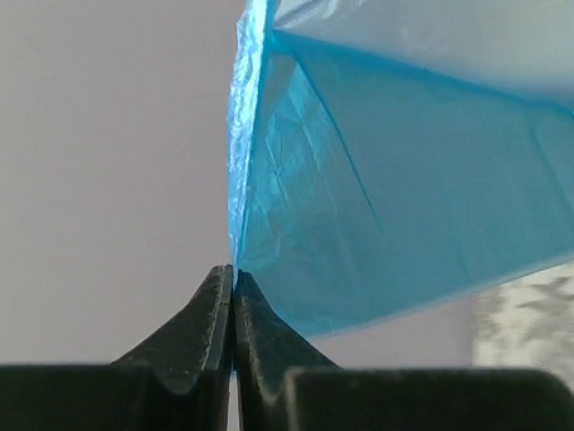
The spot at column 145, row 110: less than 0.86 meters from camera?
Yes.
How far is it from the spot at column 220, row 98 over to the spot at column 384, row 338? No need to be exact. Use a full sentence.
In the real scene, the spot at column 220, row 98 and the spot at column 384, row 338 are separated by 0.33 meters, point to point.
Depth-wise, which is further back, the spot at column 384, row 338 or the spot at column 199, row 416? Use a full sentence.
Of the spot at column 384, row 338 and the spot at column 199, row 416, the more remote from the camera is the spot at column 384, row 338.
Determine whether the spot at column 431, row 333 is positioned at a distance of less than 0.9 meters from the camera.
Yes.
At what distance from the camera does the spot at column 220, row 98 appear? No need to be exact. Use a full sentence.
The range from the camera to the spot at column 220, row 98 is 0.55 meters.
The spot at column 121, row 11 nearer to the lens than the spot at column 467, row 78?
No.
